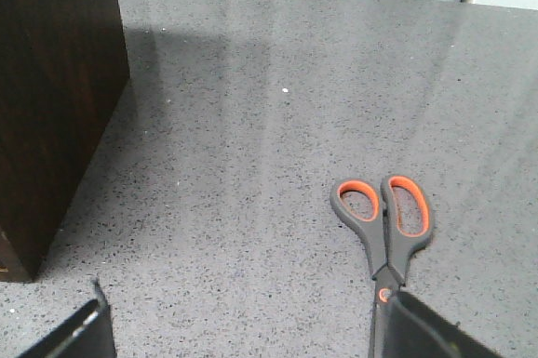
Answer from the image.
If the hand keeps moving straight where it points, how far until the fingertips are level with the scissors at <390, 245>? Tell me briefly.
19.9 centimetres forward.
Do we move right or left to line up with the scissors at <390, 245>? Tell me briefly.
The scissors at <390, 245>? right.
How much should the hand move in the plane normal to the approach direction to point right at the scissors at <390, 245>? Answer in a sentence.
Move 10.4 centimetres right and 7.4 centimetres down.
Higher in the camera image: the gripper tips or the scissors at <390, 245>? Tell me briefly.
In the camera image, the scissors at <390, 245> appears higher than the gripper tips.
